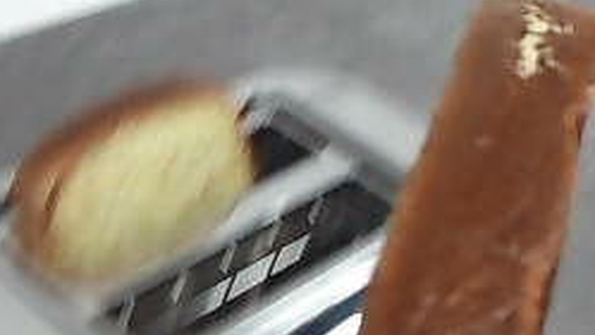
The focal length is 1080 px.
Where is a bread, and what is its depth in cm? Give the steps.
Location: (144, 173)
Edge pixels: (14, 240), (240, 127)
Span in the image = √((240 − 14)² + (240 − 127)²) = 253 px
True span ≈ 10.1 cm
Depth = focal length × true span / span in the image = 1080 × 10.1 / 253 = 43.1 cm
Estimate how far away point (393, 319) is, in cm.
9.5
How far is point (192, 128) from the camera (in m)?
0.431
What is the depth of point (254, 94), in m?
0.506
